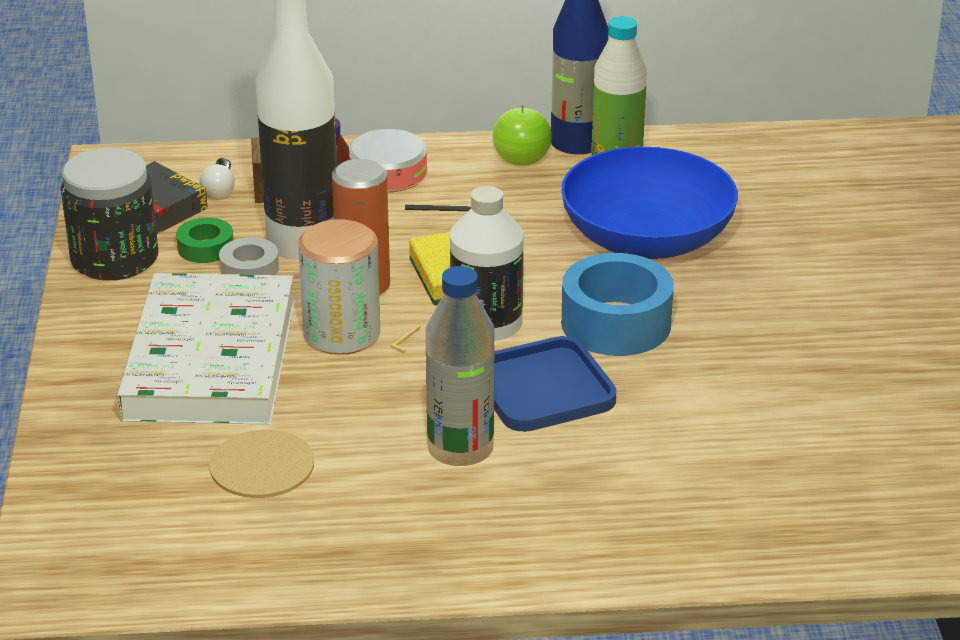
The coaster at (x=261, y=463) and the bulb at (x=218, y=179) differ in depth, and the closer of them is the coaster.
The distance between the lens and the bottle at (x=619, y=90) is 2.1 m.
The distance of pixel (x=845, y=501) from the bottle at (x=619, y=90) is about 0.6 m.
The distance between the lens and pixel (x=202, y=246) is 2.0 m.
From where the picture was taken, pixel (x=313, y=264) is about 1.9 m away.
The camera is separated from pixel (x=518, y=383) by 1.9 m.
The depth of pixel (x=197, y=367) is 1.8 m.
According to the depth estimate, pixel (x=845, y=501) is 1.7 m from the camera.
